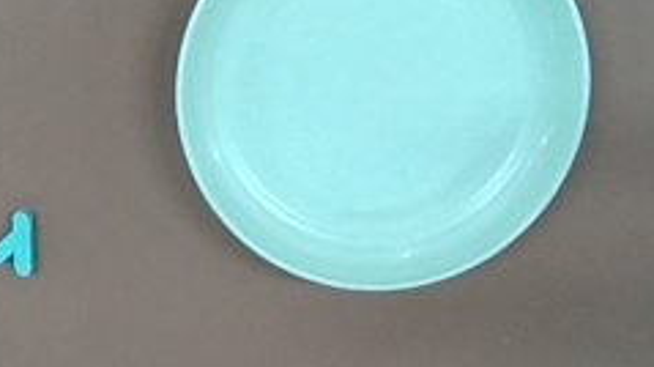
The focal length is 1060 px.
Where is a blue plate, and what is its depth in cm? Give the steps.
Pixel: (381, 83)
Edge pixels: (176, 86), (589, 86)
Apparent span = 589 - 176 = 413 px
Real span ≈ 19.8 cm
Depth = focal length × real span / apparent span = 1060 × 19.8 / 413 = 50.8 cm
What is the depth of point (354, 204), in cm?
54.6
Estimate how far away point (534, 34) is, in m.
0.513
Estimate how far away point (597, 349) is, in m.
0.572
